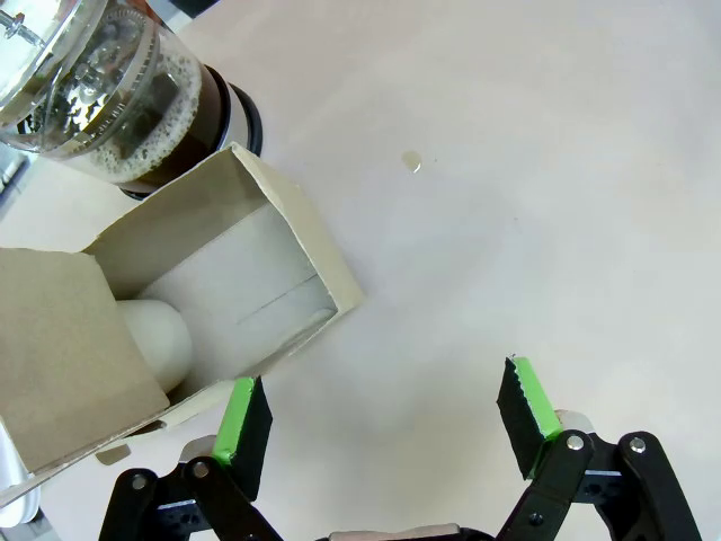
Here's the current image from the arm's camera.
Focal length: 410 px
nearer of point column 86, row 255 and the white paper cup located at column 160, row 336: point column 86, row 255
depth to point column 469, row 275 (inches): 9.2
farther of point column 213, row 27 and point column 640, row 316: point column 213, row 27
